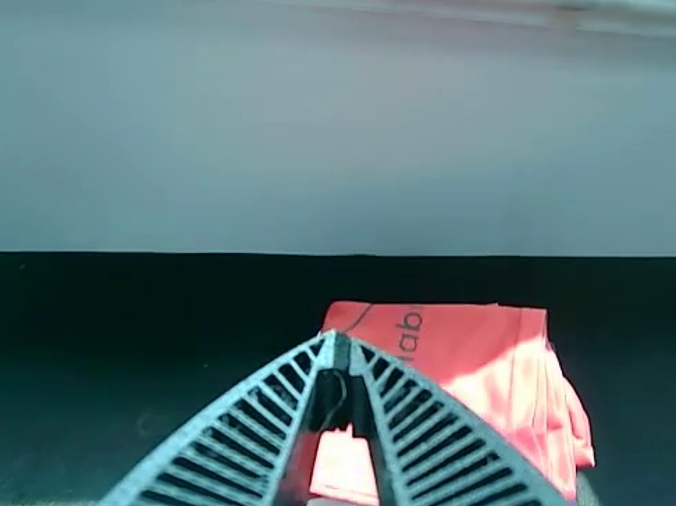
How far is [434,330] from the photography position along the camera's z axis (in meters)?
0.44

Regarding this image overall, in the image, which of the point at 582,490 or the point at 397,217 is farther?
the point at 397,217

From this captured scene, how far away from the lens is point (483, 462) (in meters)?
0.09

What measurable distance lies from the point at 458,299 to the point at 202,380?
22.6cm

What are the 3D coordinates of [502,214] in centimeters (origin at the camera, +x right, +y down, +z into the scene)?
(14.9, -3.5, 55.9)

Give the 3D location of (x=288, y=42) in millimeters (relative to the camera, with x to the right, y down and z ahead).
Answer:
(-33, -144, 434)

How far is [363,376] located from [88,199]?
0.47m

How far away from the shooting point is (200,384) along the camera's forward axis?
0.48 meters

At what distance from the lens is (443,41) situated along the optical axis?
17.09 inches

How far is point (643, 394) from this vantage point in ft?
1.63

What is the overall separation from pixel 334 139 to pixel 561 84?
17.8cm

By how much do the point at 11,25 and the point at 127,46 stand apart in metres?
0.07

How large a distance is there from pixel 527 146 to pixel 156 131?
11.45 inches

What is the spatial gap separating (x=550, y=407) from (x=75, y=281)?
1.263 feet

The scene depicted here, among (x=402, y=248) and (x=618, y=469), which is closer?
(x=618, y=469)

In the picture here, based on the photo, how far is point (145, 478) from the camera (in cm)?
9.3

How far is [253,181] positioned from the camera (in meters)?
0.53

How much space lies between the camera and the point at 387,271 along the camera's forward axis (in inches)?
22.37

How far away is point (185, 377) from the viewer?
48.4 cm

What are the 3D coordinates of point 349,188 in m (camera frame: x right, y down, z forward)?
(0.010, -0.055, 0.532)
